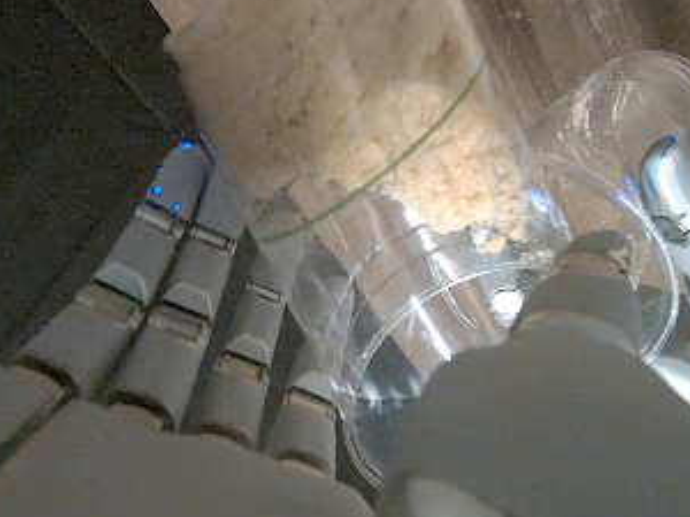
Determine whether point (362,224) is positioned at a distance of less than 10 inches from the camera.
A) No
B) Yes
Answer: B)
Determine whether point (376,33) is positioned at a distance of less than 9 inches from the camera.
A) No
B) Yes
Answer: B)
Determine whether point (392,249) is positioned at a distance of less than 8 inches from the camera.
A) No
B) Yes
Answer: B)
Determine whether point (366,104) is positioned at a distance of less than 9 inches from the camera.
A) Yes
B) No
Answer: A)
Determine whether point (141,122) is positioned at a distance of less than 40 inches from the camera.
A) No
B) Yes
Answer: B)
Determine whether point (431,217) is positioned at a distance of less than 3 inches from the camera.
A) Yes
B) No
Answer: B)
